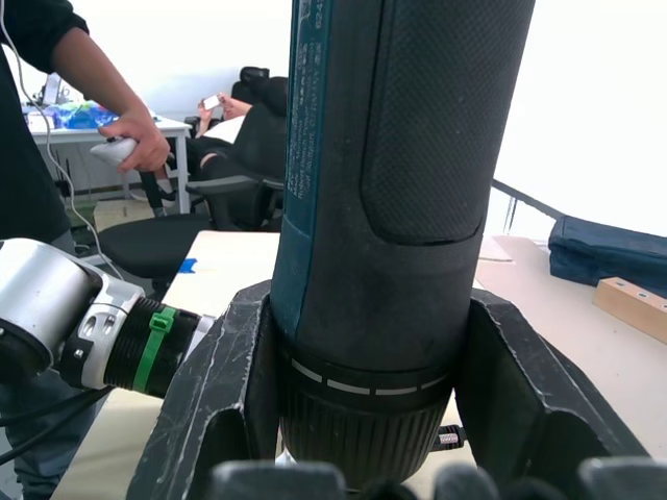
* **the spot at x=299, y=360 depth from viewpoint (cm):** 7
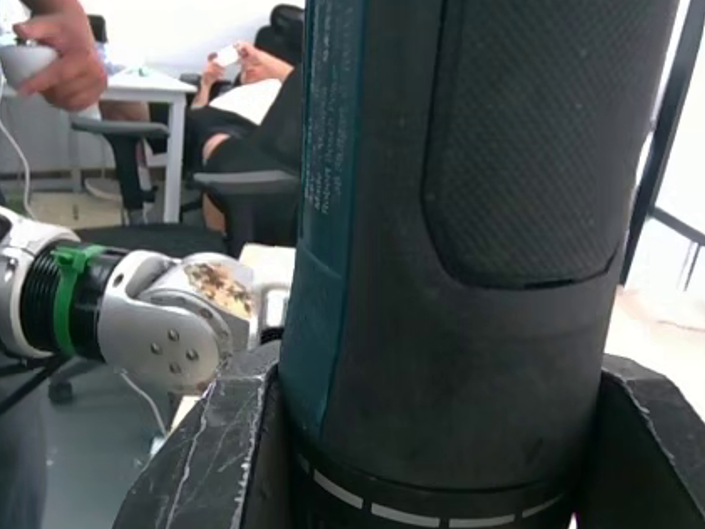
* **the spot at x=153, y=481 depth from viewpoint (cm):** 6
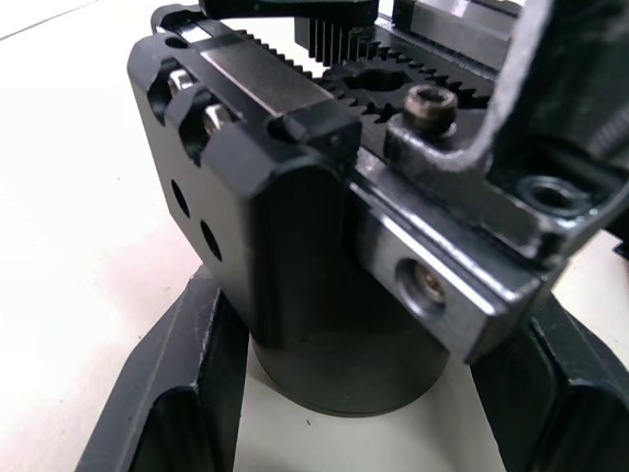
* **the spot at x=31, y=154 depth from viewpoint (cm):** 14
